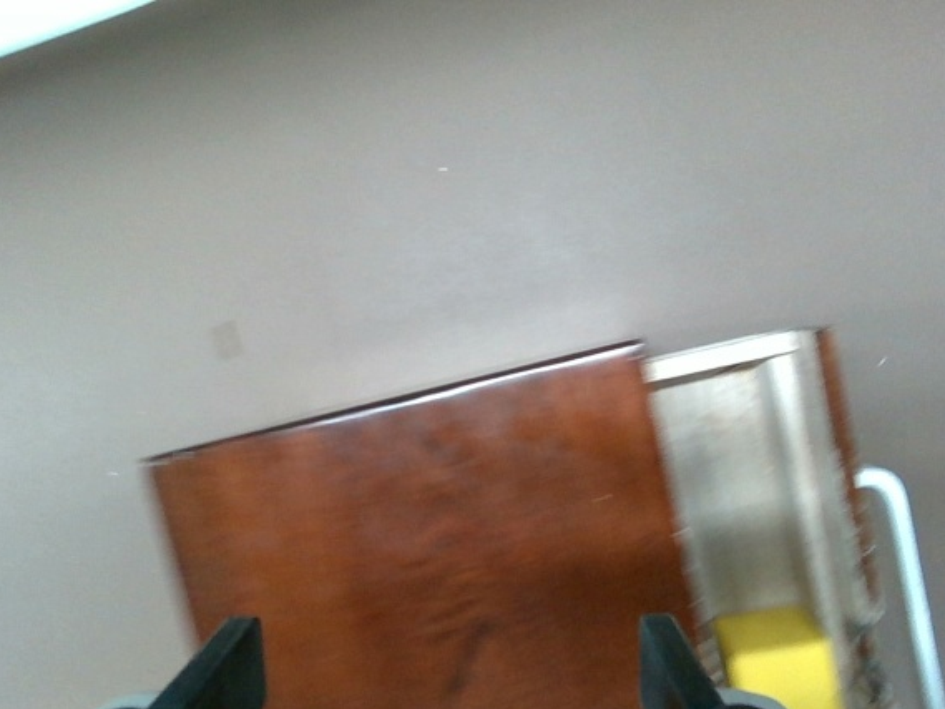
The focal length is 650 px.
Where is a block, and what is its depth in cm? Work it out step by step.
Pixel: (783, 663)
Endpoints: (733, 685), (835, 666)
Apparent size = √((835 - 733)² + (685 - 666)²) = 104 px
True size ≈ 5.2 cm
Distance from the camera = focal length · true size / apparent size = 650 · 5.2 / 104 = 32.5 cm
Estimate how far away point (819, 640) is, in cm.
33.6
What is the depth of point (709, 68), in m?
0.451
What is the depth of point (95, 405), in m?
0.566
